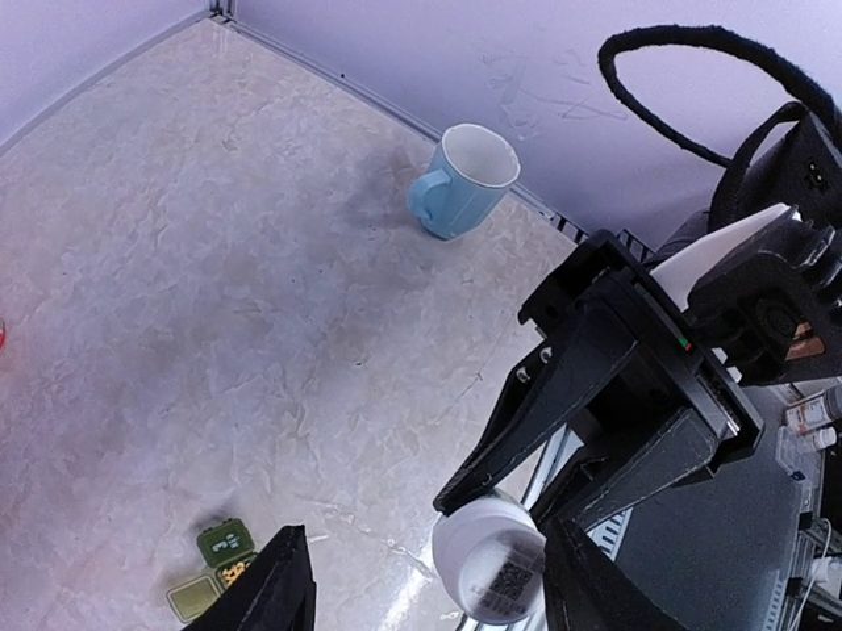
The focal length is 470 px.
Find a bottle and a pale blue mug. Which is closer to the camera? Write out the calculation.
Bottle: pixel (820, 408), depth ≈ 52.9 cm
Pale blue mug: pixel (490, 163), depth ≈ 45.4 cm
Comparison: 45.4 < 52.9
Closer to the camera: pale blue mug
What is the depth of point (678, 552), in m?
0.437
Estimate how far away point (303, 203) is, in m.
0.474
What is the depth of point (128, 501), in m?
0.306
